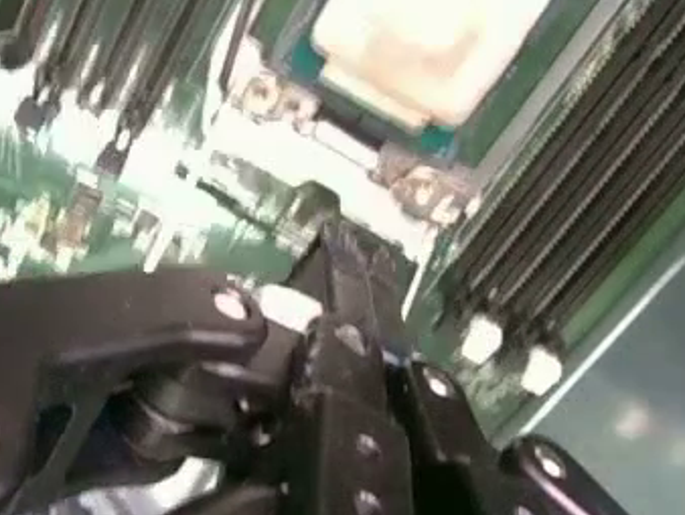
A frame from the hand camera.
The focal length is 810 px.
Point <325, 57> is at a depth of 0.19 m.
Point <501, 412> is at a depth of 0.24 m.
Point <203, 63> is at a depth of 0.19 m.
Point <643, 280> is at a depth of 0.22 m.
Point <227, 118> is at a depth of 0.20 m.
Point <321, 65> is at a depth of 0.19 m.
